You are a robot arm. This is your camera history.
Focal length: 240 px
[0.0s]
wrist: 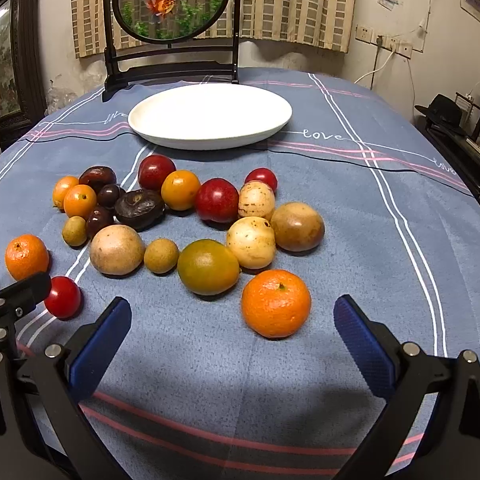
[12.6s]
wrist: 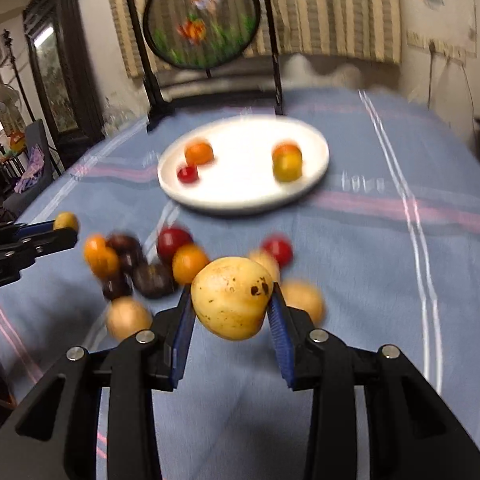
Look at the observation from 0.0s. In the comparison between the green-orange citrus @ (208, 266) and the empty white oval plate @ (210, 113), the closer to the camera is the green-orange citrus.
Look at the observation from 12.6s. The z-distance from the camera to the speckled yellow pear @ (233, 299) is 94 mm.
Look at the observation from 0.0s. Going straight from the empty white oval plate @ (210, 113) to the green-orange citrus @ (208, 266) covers 320 mm.
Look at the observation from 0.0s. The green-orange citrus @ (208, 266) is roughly 38 mm across.
